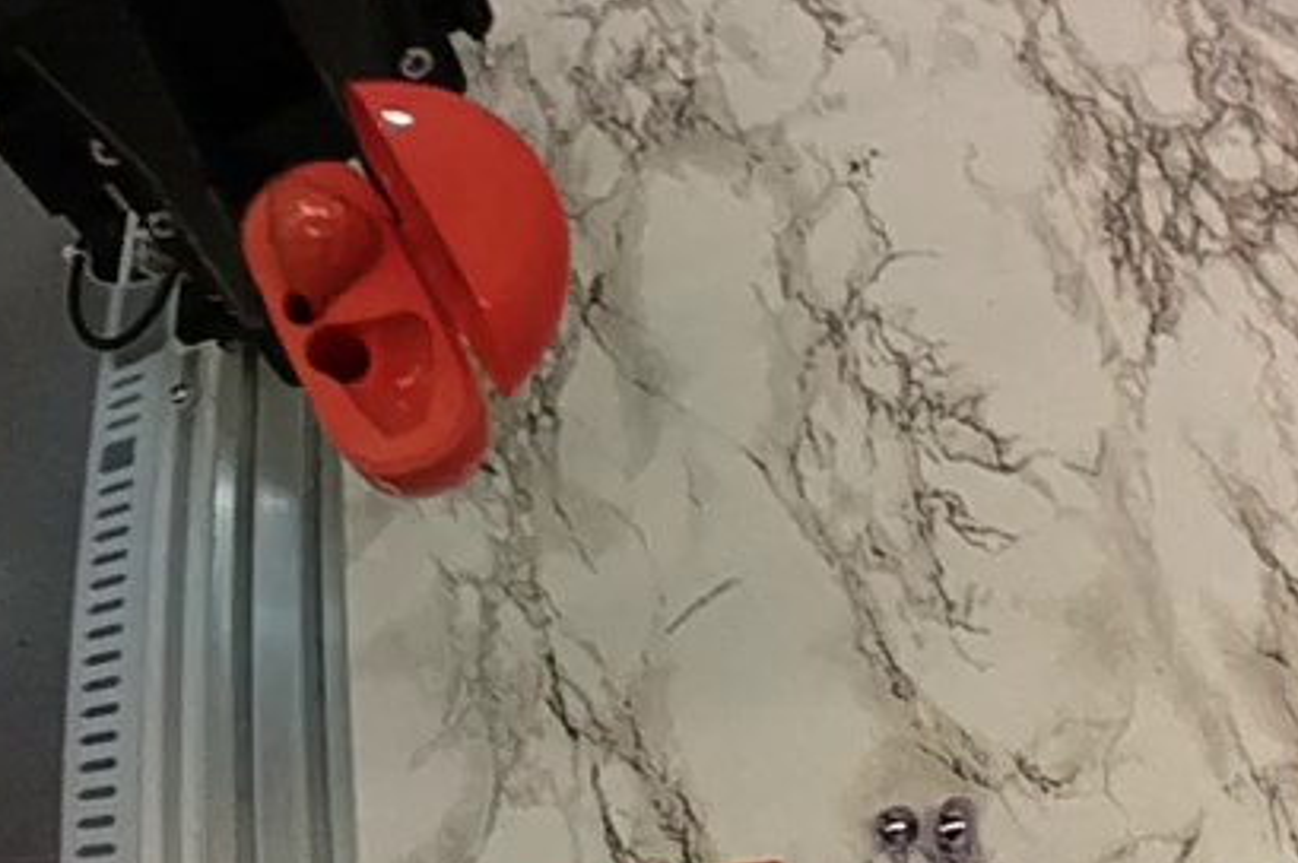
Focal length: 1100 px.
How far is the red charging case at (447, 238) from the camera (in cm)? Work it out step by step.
Real span ≈ 4.2 cm
Endpoints: (308, 397), (529, 147)
Span in pixels = √((529 - 308)² + (397 - 147)²) = 334 px
Distance from the camera = focal length · real span / span in pixels = 1100 · 4.2 / 334 = 13.8 cm
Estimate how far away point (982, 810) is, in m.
0.282
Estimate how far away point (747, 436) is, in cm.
36.4
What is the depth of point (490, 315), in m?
0.122
